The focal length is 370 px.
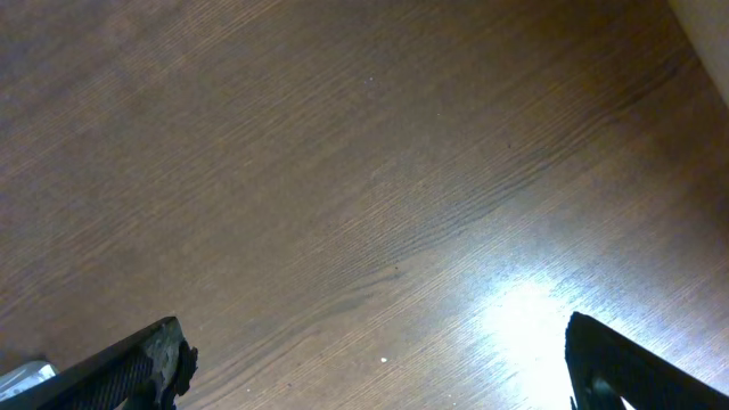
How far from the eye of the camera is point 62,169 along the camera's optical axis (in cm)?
32.8

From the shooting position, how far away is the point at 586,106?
0.362 meters

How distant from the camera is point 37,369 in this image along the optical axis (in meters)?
0.326

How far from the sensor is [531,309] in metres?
0.365

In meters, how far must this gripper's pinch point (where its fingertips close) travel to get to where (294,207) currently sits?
0.259

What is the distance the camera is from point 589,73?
36.2cm

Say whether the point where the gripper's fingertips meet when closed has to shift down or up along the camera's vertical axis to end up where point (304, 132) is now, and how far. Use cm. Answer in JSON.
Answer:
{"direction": "up", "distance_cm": 10.1}

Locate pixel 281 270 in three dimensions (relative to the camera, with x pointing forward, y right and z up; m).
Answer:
(0.345, -0.074, -0.063)

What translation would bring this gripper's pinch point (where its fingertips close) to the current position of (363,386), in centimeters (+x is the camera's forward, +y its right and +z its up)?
(26.0, 0.3, -14.1)

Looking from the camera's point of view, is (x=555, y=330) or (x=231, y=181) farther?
(x=555, y=330)

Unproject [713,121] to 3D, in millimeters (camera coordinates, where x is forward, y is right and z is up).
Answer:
(371, 356, 83)

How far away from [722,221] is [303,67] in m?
0.449

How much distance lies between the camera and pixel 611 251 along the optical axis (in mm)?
368

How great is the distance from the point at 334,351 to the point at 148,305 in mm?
176

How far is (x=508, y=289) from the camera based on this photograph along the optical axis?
362mm

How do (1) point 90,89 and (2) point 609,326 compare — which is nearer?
(1) point 90,89

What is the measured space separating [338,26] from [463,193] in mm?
196

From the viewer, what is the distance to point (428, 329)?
0.358 m

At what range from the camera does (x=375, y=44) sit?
1.138 feet

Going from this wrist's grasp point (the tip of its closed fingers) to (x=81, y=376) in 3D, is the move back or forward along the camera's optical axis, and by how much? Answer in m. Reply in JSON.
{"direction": "back", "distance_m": 0.031}

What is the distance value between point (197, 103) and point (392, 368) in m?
0.309

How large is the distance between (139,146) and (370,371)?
11.83 inches

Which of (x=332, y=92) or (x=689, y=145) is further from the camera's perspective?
(x=689, y=145)

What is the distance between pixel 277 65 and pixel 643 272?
0.415m

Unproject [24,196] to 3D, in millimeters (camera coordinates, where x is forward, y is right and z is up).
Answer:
(326, -300, 6)
